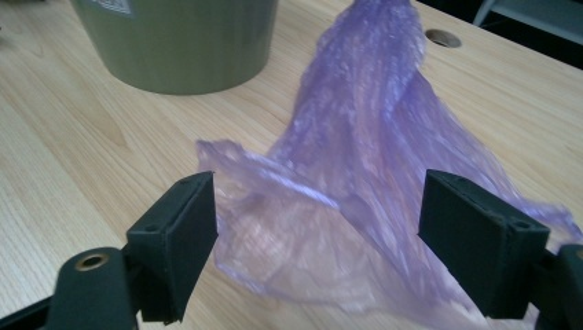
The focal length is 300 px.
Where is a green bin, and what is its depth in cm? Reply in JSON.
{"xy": [180, 47], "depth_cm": 22.3}
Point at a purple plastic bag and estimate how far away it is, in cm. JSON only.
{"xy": [321, 244], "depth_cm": 18.3}
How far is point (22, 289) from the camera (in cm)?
14.9
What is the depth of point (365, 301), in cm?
16.5
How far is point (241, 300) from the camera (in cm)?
15.9
